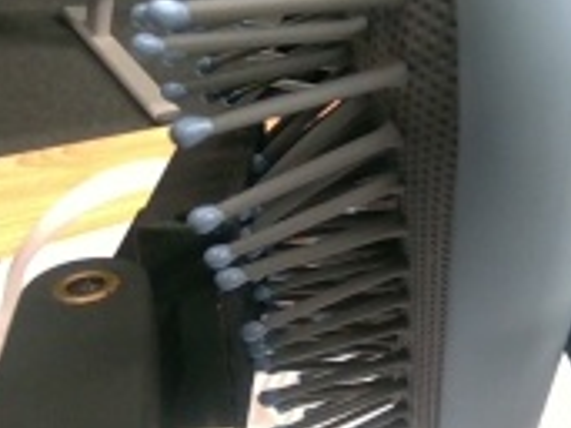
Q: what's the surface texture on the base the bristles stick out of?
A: Mesh-like pattern of small dark dots
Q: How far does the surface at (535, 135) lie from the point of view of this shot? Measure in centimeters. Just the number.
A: 6.4
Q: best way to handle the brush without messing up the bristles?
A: Grip the handle or smooth back
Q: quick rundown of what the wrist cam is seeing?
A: A close-up of a hairbrush fills the right side, with grey bristles ending in blue rounded tips that point left. A dark flat piece with a brass-colored ring sits at lower left. Behind are a wood-toned surface, a dark grey area and a pale leg-like bar, all a bit blurry.
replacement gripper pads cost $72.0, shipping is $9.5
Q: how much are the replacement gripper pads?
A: The replacement gripper pads cost $72.0.
